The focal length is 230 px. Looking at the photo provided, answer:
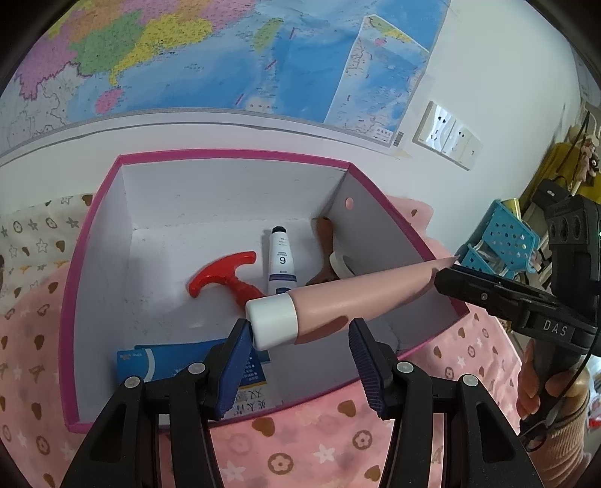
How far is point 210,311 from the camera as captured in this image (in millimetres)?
205

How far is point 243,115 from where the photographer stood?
224 millimetres

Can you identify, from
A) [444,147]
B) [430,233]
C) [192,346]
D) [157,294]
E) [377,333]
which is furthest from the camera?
[430,233]

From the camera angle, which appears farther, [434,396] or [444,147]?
[444,147]

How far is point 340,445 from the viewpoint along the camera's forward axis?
153 mm

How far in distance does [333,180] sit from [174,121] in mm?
218

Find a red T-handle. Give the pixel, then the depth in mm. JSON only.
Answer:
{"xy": [221, 276], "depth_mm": 224}

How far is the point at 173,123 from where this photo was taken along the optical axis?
0.197m

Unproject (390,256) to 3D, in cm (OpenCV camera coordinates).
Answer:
(10.1, -0.7, 24.8)

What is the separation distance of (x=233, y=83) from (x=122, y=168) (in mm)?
148

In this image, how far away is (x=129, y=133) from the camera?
0.177 m

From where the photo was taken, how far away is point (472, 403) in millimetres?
48

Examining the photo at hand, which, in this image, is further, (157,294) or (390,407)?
(157,294)

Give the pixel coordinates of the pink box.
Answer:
(94, 240)

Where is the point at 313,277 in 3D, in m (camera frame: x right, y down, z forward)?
(0.014, 0.017, 0.265)

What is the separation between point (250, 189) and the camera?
26.4cm

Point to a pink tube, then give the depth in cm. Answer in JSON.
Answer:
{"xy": [357, 297], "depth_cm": 14.2}

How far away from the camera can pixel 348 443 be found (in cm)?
15.5

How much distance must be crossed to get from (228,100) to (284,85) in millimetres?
66

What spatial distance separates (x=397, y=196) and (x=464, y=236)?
47.8 centimetres
